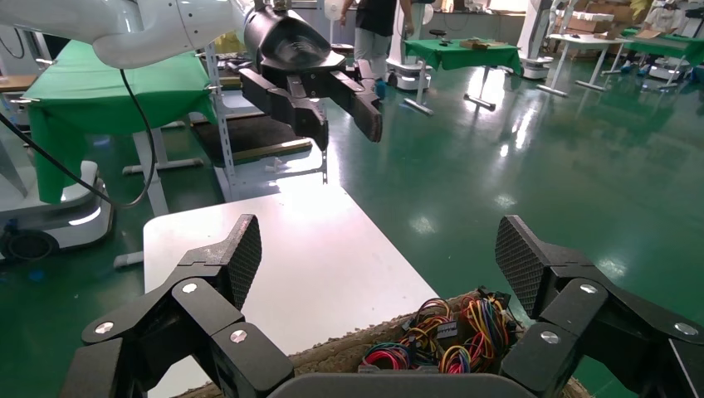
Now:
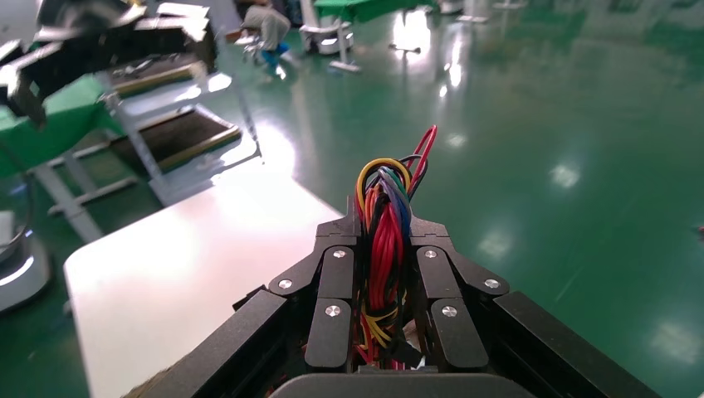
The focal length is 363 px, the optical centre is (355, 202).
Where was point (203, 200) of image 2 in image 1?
[271, 203]
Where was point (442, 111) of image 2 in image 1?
[500, 170]
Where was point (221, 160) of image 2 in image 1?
[287, 166]
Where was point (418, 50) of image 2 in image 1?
[493, 107]
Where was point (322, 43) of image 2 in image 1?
[401, 78]
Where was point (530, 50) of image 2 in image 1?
[605, 134]
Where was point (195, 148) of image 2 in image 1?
[268, 149]
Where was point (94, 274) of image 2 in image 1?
[164, 243]
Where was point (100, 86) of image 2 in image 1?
[207, 76]
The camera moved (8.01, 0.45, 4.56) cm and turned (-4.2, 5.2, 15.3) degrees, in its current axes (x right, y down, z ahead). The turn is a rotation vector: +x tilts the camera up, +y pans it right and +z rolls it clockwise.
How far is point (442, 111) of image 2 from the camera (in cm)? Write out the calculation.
Same point in image 1: (500, 170)
Lens distortion: small
Without the rotation = (500, 170) rotated by (4.2, -5.2, -15.3) degrees = (448, 112)
Disparity in x = 448 - 442 = 6 px, too small to triangulate
Depth ~ 270.0 cm
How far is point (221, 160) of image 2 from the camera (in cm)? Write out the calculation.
Same point in image 1: (287, 166)
Lens distortion: small
Without the rotation = (287, 166) rotated by (4.2, -5.2, -15.3) degrees = (241, 162)
Disparity in x = 241 - 221 = 20 px
Pixels from centre = 241 - 355 = -114 px
Depth = (focal length * move right - pixels from centre * move ahead) / disparity = (363 * 8.01 - (-114) * 4.56) / 20 = (2907.63 - (-519.84)) / 20 = 3427.47 / 20 = 171.4 cm
